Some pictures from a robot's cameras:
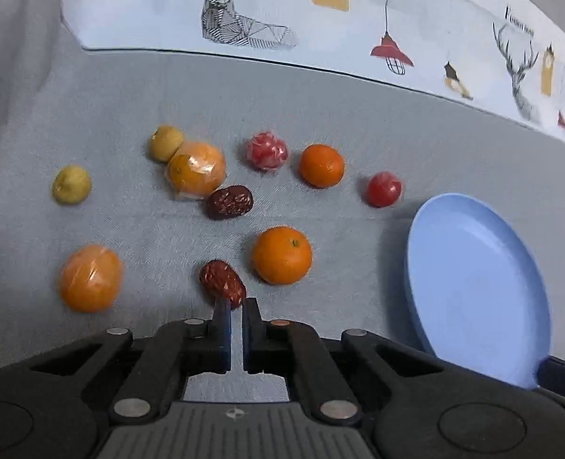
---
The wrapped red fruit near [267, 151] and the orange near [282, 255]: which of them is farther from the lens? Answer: wrapped red fruit
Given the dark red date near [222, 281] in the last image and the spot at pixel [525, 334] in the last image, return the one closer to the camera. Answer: dark red date near [222, 281] in the last image
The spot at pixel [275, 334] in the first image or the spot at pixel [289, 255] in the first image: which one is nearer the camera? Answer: spot at pixel [275, 334] in the first image
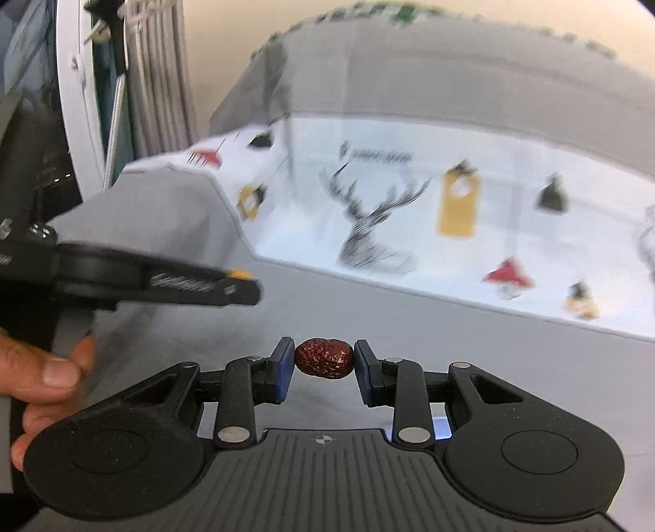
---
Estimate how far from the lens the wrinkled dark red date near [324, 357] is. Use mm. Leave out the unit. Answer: 134
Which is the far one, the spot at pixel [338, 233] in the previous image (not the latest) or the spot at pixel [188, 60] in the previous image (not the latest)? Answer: spot at pixel [188, 60] in the previous image (not the latest)
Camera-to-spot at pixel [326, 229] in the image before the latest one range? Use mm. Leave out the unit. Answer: 274
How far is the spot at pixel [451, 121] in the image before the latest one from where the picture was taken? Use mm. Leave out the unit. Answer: 442
